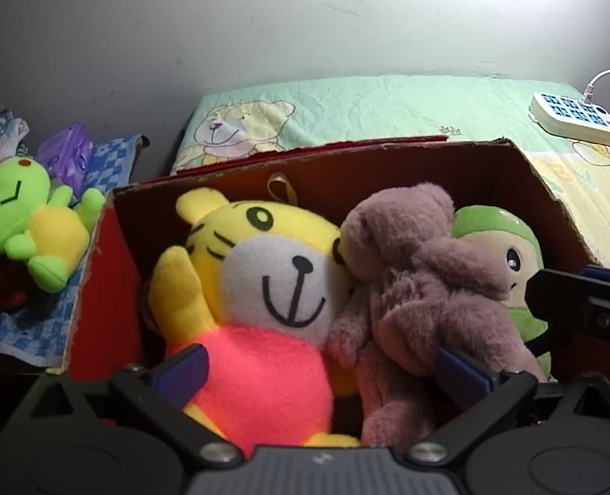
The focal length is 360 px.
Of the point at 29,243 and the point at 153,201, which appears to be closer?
the point at 153,201

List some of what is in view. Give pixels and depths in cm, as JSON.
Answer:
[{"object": "cardboard box", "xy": [108, 278], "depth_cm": 20.0}, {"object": "green frog plush", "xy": [22, 220], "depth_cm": 30.1}, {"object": "yellow tiger plush", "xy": [267, 297], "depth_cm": 17.1}]

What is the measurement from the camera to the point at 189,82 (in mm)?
564

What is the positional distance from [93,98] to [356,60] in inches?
19.34

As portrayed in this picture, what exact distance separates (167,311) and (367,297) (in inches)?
4.03

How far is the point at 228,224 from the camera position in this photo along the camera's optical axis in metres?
0.185

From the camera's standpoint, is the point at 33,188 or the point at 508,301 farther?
the point at 33,188

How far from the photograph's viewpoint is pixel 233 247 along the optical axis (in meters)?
0.176

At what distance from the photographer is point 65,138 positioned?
45.4cm

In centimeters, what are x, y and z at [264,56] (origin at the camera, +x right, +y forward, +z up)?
(-7.2, 54.4, 32.4)

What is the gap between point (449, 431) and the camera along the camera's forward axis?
0.063 metres

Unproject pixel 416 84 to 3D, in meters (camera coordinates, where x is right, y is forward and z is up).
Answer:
(0.185, 0.544, 0.279)

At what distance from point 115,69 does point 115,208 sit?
0.468 m

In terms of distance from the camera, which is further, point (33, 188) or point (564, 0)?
point (564, 0)

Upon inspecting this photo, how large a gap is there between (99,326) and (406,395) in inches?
6.75

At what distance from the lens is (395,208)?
179 millimetres

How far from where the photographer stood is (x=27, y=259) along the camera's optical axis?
294 millimetres

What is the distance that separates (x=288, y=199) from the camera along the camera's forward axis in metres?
0.237
